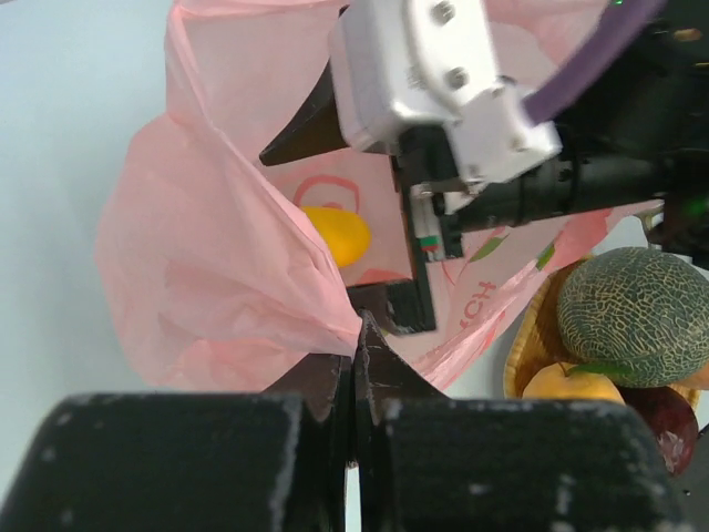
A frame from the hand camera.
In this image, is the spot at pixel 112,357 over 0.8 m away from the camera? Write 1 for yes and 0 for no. 0
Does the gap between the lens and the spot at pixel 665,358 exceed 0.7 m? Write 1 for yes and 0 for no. 0
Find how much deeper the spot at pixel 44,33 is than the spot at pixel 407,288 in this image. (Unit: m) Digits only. 0.223
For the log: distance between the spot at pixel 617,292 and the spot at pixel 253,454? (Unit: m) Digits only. 0.364
